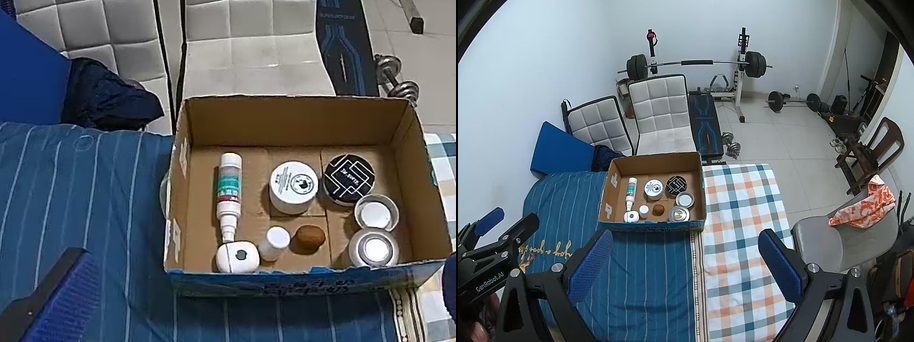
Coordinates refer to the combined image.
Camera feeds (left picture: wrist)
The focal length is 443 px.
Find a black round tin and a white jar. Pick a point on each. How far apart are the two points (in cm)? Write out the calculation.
Black round tin: pixel (350, 180), depth ≈ 63.0 cm
White jar: pixel (293, 187), depth ≈ 61.4 cm
Difference across the image ≈ 8.3 cm
Depth difference = 63.0 - 61.4 = 1.6 cm
Straight-line distance = √(difference across the image² + depth difference²) = √(8.3² + 1.6²) = 8.5 cm
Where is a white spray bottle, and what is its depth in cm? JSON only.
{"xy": [229, 194], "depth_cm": 60.5}
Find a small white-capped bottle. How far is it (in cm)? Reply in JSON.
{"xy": [275, 242], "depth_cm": 55.5}
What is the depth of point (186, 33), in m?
1.280
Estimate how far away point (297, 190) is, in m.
0.611
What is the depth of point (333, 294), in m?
0.548
